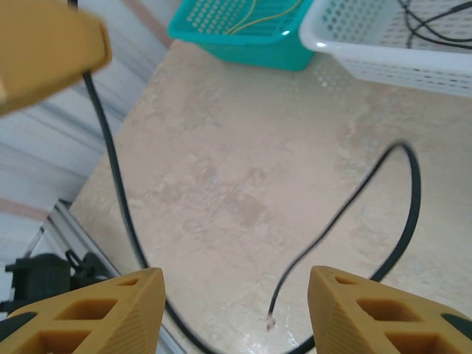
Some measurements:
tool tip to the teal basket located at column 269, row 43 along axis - 316 millimetres
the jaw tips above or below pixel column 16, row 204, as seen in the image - below
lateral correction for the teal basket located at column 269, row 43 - right
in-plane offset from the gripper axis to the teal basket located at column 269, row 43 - right: 38 millimetres, up: 57 millimetres
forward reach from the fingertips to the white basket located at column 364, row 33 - 359 millimetres
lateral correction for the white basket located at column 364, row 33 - right
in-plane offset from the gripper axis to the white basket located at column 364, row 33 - right: 168 millimetres, up: 68 millimetres
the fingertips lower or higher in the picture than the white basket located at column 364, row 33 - lower
